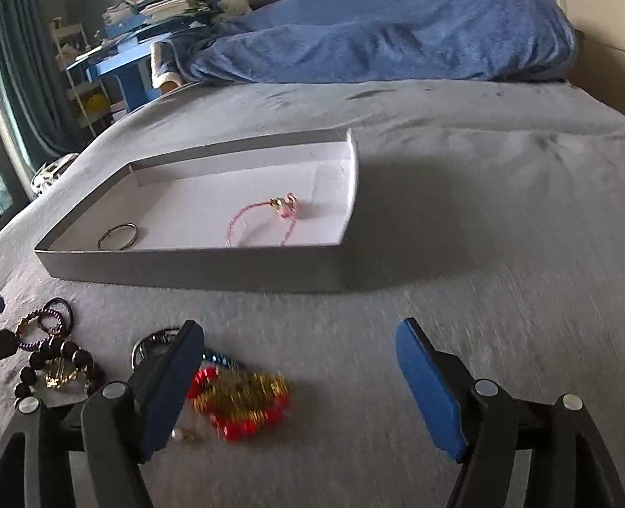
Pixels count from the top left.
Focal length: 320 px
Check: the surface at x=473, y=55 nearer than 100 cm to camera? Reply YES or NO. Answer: YES.
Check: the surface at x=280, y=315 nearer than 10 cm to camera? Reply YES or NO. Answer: NO.
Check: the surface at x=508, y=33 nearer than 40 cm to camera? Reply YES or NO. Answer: NO.
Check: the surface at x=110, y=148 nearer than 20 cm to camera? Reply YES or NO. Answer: NO.
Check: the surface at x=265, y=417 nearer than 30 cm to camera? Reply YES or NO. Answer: YES.
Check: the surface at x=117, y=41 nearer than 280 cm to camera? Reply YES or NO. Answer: YES.
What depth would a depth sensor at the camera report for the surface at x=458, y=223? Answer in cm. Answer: Approx. 22.6 cm.
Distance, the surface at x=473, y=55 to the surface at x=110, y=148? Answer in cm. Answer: Approx. 93.0 cm.
